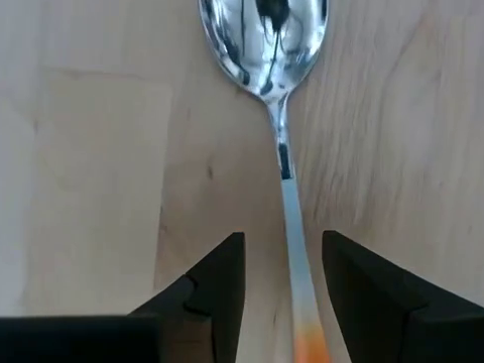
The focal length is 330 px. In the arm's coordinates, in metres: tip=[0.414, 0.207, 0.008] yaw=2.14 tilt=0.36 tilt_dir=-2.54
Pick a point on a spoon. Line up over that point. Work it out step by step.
Spoon: pixel (264, 33)
Spot straight below the gripper: (279, 238)
Offset right in the picture: about -0.005 m
Offset up in the picture: about 0.068 m
Picture right, in the arm's axes = (cos(yaw), sin(yaw)) = (cos(2.14), sin(2.14)) = (-0.539, 0.842)
Picture up, in the arm's axes = (-sin(yaw), cos(yaw)) = (-0.842, -0.539)
Move = offset right * picture right + offset up * picture up = -0.005 * (-0.539, 0.842) + 0.068 * (-0.842, -0.539) = (-0.055, -0.041) m
New position = tip + move = (0.414, 0.207) + (-0.055, -0.041) = (0.359, 0.166) m
Length of the move = sqrt((-0.055)^2 + (-0.041)^2) = 0.069 m
Lined up already (within 0.02 m)? 0.069 >= 0.02, so no
